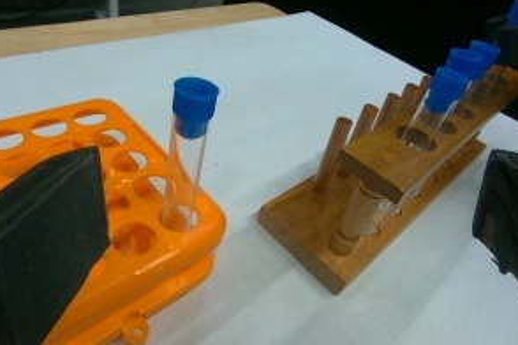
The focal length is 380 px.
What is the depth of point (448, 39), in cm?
92.3
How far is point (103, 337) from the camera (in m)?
0.16
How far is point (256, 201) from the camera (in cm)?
26.2
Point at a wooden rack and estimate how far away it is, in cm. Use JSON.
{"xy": [370, 161], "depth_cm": 17.8}
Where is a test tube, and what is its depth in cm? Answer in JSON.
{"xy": [194, 90], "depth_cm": 13.8}
